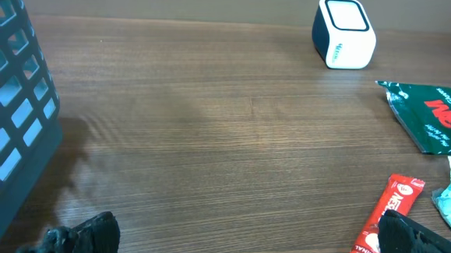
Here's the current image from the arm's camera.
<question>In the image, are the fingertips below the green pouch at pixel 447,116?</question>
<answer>Yes.</answer>
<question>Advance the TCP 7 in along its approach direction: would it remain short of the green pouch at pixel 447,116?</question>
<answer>Yes.</answer>
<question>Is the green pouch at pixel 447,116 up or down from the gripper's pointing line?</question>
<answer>It's down.</answer>
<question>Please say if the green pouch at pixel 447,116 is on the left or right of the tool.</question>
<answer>Right, that's it.</answer>
